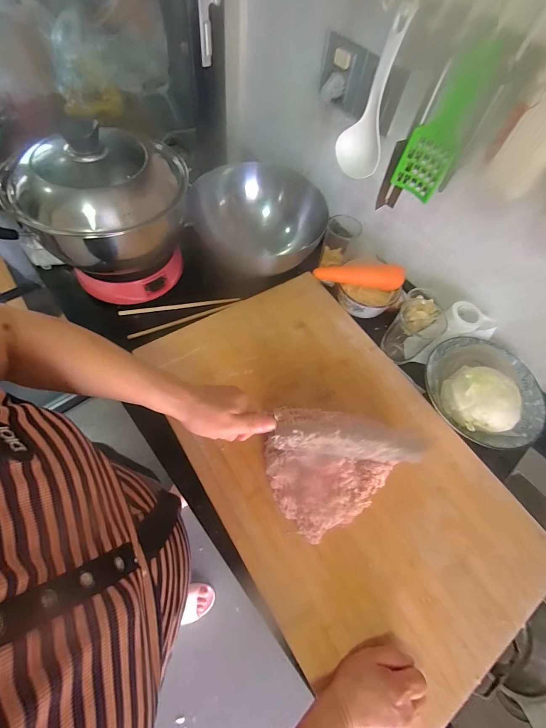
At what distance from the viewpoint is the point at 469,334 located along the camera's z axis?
562mm

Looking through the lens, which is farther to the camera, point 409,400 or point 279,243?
point 279,243

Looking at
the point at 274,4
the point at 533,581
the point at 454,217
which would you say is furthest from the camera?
the point at 274,4

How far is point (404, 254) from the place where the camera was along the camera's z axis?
0.64 meters

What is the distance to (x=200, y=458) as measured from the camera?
487 millimetres

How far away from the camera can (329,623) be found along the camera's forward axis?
404 millimetres

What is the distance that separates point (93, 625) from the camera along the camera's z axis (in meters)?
0.20

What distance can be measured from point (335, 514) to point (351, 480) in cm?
5.2

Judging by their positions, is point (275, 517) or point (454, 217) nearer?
point (275, 517)

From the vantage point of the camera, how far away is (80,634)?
0.613 feet

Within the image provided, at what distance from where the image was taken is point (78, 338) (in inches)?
12.80

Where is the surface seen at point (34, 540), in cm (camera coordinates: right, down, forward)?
(-14.7, 10.9, 19.5)

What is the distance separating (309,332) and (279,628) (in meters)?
0.45

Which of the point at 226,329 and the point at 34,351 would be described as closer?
the point at 34,351

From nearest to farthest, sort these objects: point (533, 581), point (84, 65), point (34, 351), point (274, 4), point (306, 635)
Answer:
point (34, 351) → point (306, 635) → point (533, 581) → point (274, 4) → point (84, 65)

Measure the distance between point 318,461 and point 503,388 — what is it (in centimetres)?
30.1

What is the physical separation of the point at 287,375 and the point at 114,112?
2.771 ft

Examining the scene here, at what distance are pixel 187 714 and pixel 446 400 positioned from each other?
1.09m

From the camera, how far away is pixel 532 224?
0.46m

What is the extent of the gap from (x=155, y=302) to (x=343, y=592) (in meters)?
0.56

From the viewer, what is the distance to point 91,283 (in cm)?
57.6

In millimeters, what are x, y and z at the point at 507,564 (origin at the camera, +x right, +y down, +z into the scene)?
(329, 281, 443)

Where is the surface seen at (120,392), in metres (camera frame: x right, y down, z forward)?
(-0.162, 0.030, 0.336)
